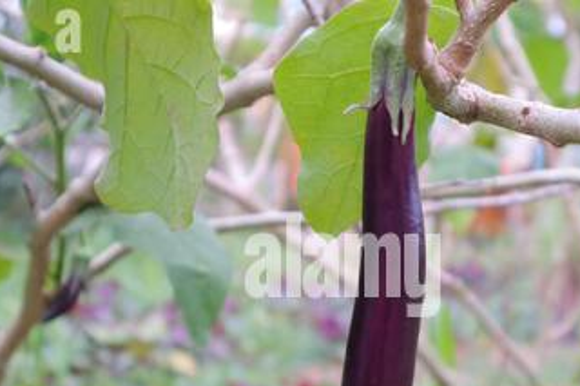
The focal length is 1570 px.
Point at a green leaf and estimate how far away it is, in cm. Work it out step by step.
Position in the image: (183, 265)
Endpoints: (142, 216), (220, 312)
Apparent size = sqrt((220 - 142)**2 + (312 - 216)**2) = 124 px
True size ~ 7.8 cm
Depth = focal length * true size / apparent size = 1570 * 7.8 / 124 = 98.8 cm
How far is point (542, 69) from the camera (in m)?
1.411
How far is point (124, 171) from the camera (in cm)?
75.4
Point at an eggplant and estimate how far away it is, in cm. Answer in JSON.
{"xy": [383, 310], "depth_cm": 69.9}
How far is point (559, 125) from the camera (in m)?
0.661
